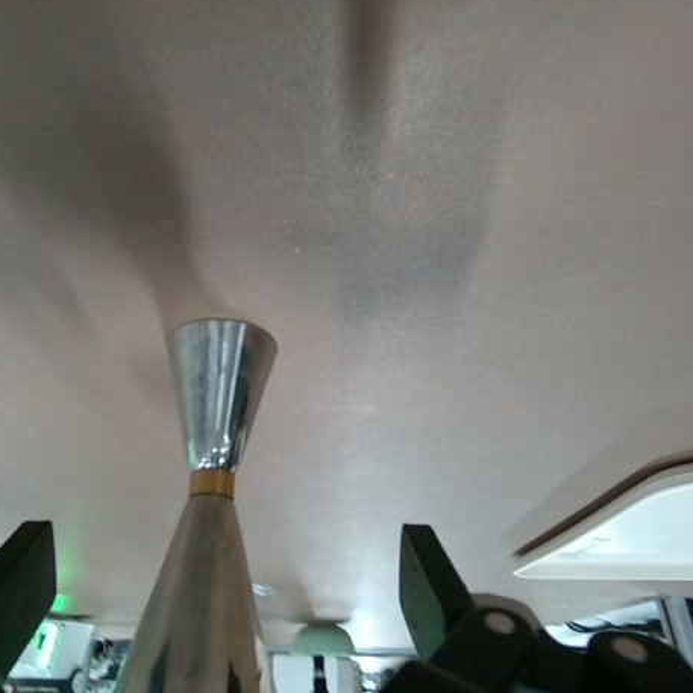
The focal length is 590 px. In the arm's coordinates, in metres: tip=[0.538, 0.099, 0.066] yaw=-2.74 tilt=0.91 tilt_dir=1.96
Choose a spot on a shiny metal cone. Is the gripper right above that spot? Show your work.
Shiny metal cone: pixel (196, 643)
Spot straight below the gripper: (227, 557)
Error right in the image ≈ -0.005 m
Error up in the image ≈ 0.015 m, after correcting for the viewing angle (in raw pixels, the point is below the landing spot)
Image right, in the arm's axes = (cos(yaw), sin(yaw)) = (cos(-2.74), sin(-2.74)) = (-0.920, -0.391)
Image up, in the arm's axes = (-sin(yaw), cos(yaw)) = (0.391, -0.920)
Move = error right × image right + error up × image up = -0.005 × (-0.920, -0.391) + 0.015 × (0.391, -0.920) = (0.010, -0.012) m
Target = tip + move = (0.538, 0.099) + (0.010, -0.012) = (0.548, 0.087) m
Length of the move = √(0.010² + (-0.012)²) = 0.016 m
Lined up (within 0.02 m)? 0.016 < 0.02, so yes
